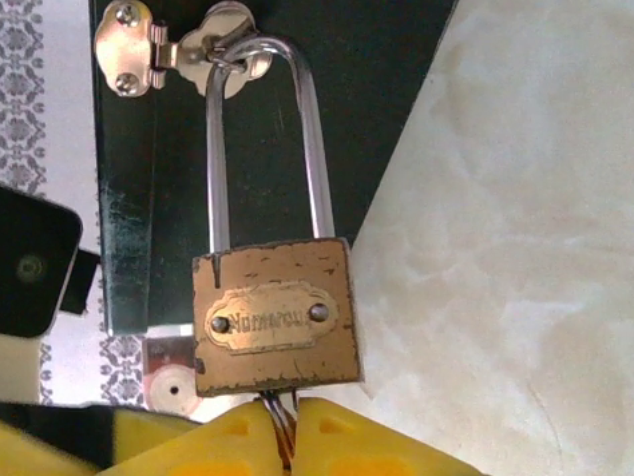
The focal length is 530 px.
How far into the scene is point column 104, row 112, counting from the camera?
About 12.9 centimeters.

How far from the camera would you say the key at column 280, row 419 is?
About 8.3 centimeters.

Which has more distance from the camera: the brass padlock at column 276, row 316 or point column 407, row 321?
Point column 407, row 321.

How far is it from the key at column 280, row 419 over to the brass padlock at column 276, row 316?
About 1.6 centimeters.

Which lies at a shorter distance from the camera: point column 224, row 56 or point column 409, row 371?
Point column 224, row 56.

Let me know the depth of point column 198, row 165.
About 15.3 centimeters.

